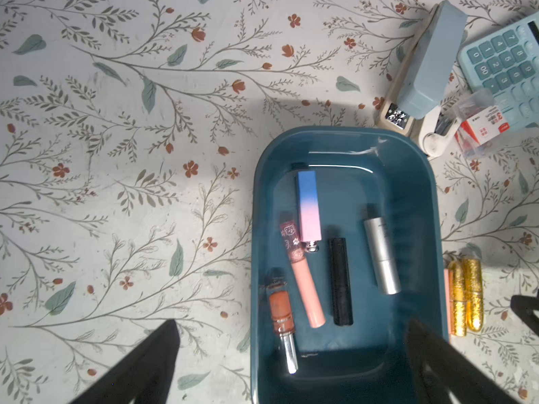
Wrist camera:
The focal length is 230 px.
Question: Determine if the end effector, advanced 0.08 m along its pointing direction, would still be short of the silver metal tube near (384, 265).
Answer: yes

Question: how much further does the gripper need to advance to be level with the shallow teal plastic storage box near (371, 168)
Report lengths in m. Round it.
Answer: Estimated 0.18 m.

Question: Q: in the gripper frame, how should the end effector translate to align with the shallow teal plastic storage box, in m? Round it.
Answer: 0.09 m to the right and 0.00 m up, roughly.

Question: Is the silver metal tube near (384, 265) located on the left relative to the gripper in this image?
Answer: no

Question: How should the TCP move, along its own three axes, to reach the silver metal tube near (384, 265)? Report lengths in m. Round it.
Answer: The TCP reaches the silver metal tube near (384, 265) after a tool-frame translation of 0.10 m to the right, 0.08 m down and 0.12 m forward.

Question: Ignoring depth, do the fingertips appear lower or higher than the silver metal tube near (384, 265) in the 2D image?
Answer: The fingertips are lower in the 2D image.

